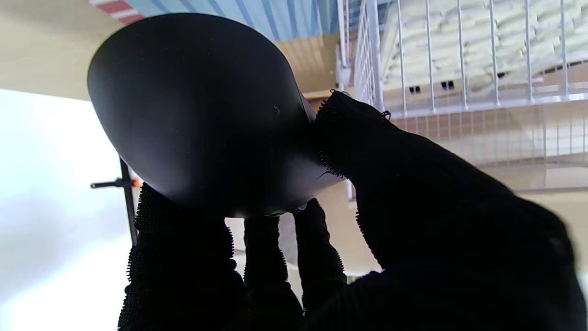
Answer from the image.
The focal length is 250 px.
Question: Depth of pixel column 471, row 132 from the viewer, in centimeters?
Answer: 47.5cm.

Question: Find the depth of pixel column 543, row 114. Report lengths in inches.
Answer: 17.4in.

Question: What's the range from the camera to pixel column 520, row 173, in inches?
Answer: 18.1in.

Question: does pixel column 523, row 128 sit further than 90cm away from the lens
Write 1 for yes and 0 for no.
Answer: 0

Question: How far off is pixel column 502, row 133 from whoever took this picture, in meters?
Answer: 0.461m.

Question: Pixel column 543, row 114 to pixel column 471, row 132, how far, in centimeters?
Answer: 11.7cm.

